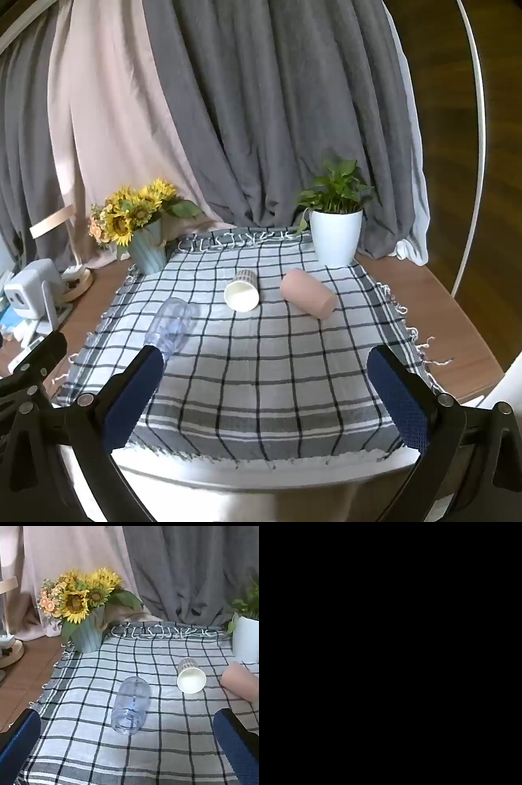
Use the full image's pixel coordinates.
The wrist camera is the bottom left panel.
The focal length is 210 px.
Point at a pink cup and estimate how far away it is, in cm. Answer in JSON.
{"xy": [242, 683], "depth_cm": 44.6}
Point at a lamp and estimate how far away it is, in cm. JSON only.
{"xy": [7, 624], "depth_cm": 74.3}
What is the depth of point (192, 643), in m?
0.726
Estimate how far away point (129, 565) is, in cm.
74.2
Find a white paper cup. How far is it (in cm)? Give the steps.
Pixel: (191, 677)
Endpoints: (177, 686), (199, 668)
Span in the image = √((199 − 177)² + (686 − 668)²) = 28 px
Actual span ≈ 7.0 cm
Distance from the camera = focal length × actual span ÷ span in the image = 210 × 7.0 ÷ 28 = 52.5 cm
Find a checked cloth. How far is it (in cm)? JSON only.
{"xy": [164, 760], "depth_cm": 33.8}
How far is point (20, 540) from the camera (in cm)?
65.0
